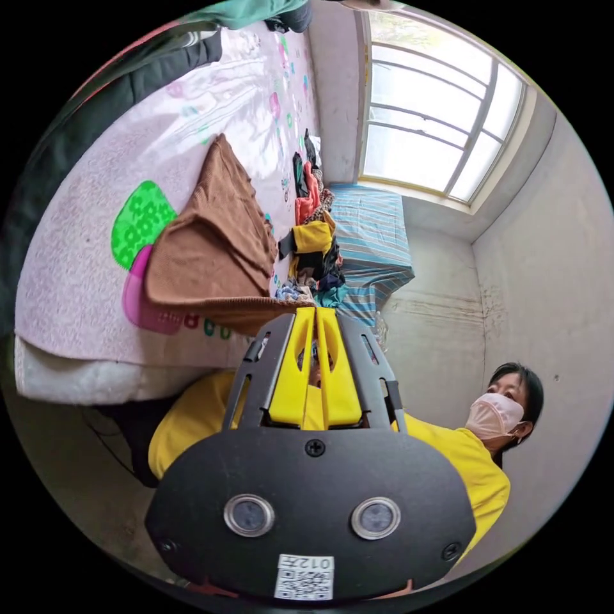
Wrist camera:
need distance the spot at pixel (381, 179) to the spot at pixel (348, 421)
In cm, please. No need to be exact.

253 cm

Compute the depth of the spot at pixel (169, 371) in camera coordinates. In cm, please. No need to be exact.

24 cm

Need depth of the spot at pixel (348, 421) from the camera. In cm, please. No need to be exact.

6 cm

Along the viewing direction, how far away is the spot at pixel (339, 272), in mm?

1418 mm

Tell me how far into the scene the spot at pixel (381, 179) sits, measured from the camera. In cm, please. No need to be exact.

175 cm

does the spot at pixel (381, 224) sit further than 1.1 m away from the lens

yes

